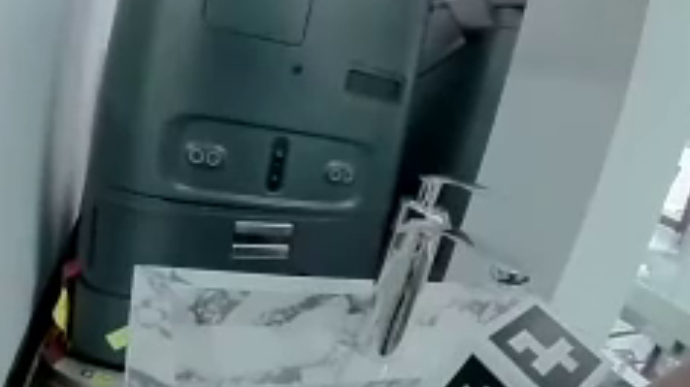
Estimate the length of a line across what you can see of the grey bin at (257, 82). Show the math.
Real size ≈ 51.3 cm
Edge pixels: (101, 82), (405, 121)
Size in the image = sqrt((405 - 101)^2 + (121 - 82)^2) = 306 px
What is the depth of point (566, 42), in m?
0.602
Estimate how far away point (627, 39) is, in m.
0.501
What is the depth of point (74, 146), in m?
1.063
